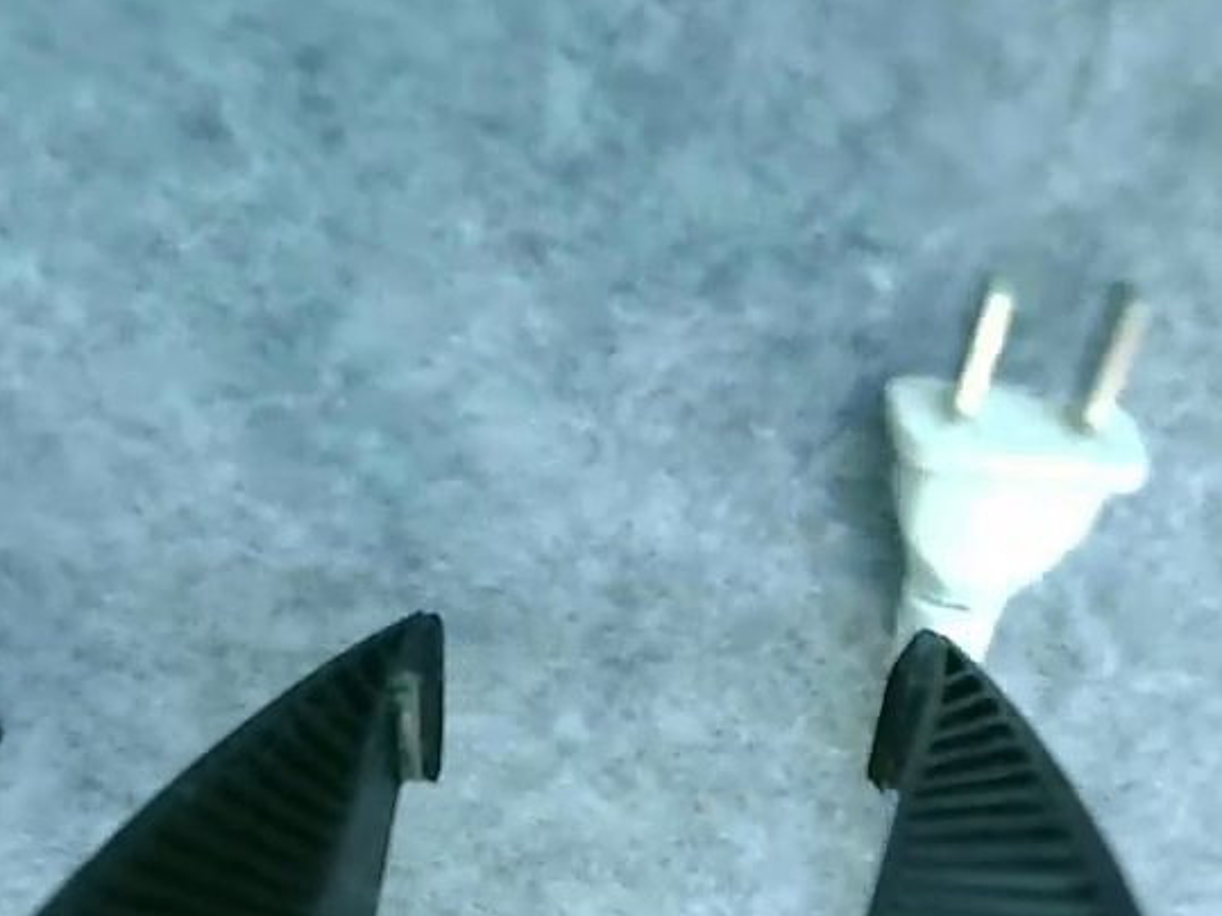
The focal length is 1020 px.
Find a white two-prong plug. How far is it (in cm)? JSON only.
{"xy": [1007, 486], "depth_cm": 11.0}
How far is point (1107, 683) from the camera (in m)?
0.130
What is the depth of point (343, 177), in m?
0.099
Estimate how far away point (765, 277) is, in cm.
10.3
